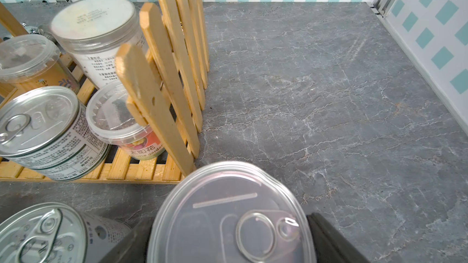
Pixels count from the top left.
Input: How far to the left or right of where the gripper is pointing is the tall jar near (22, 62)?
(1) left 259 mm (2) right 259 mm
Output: 1
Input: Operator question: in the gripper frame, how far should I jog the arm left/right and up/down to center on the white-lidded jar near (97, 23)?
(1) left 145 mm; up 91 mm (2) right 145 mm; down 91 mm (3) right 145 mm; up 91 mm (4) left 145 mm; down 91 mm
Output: 1
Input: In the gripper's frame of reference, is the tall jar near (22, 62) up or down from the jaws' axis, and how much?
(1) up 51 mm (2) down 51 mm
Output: 1
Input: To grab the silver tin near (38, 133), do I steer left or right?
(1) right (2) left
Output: 2
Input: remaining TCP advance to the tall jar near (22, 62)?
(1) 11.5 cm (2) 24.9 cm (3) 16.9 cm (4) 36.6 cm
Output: 3
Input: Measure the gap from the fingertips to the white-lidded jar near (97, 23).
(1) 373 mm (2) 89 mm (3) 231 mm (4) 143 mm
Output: 3
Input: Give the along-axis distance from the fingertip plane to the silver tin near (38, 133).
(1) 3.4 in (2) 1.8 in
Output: 1
